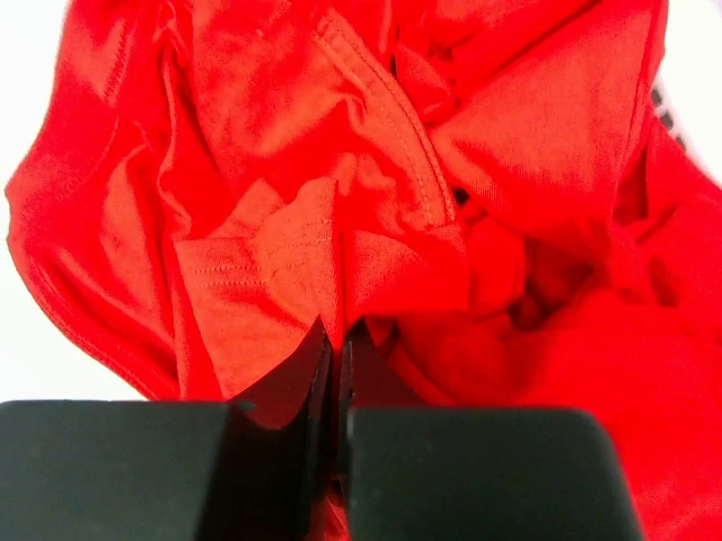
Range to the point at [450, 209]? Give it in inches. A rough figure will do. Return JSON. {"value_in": 6}
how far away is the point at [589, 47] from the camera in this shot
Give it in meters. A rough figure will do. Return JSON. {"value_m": 0.14}
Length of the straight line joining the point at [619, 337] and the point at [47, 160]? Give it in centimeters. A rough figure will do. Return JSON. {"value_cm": 22}
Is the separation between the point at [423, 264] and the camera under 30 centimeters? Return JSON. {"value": true}
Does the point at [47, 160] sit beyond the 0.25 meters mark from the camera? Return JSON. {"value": false}
